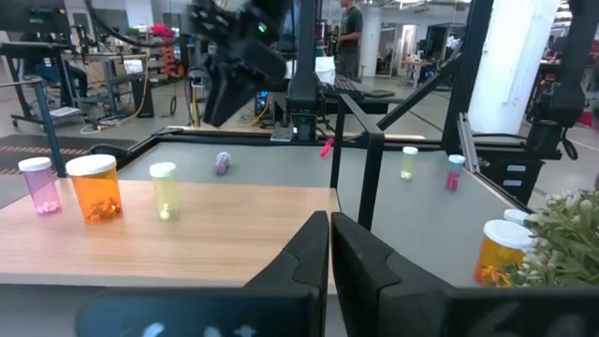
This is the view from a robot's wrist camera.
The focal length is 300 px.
<question>How far does the arm still need to advance before the fingertips are even with the pink bottle at pixel (x=34, y=167)? (in cm) Format: JSON</question>
<answer>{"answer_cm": 22.2}</answer>
<question>Camera-to-white cap at pixel (x=88, y=165) range? (in cm) Format: JSON</question>
<answer>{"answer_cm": 34.5}</answer>
<question>What side-to-side motion aligns the claw with the white cap at pixel (x=88, y=165)? (in cm) Format: JSON Positive means right.</question>
<answer>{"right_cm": -25.7}</answer>
<question>How far left/right must the TCP travel to sit in line with the pink bottle at pixel (x=34, y=167)? (in cm) Format: JSON Count right as positive.</question>
<answer>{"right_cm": -31.4}</answer>
